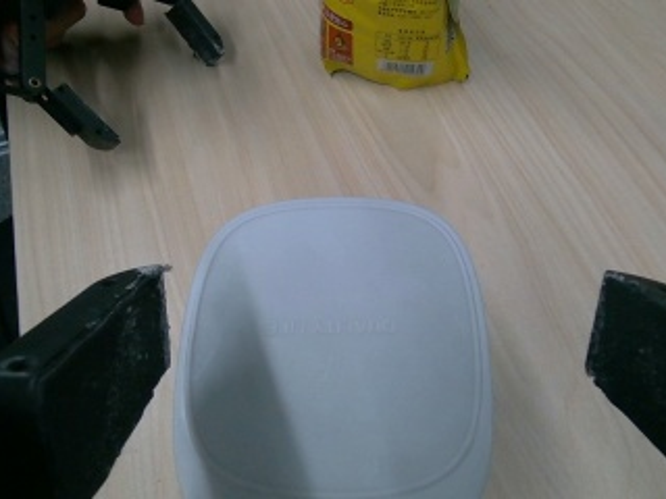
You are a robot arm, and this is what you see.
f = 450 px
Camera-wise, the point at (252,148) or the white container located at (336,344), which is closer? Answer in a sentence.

I'd say the white container located at (336,344).

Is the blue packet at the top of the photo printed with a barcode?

There is a packet with a barcode at the top, but it is yellow, not blue.

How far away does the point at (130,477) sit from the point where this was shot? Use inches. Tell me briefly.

8.0 inches.

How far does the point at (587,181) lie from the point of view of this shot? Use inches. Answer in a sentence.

Its depth is about 10.1 inches.

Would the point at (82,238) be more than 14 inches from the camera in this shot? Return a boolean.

false

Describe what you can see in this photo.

A pale grey-white object with a smooth, rounded-square top sits between two dark gripper fingers. Behind it is a yellow printed packet, cut off by the top edge. At the upper left, another black gripper-like device reaches in, with part of a hand visible near it.

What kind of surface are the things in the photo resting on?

They are on a table with a light wood-grain top.

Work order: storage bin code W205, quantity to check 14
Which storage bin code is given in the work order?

W205

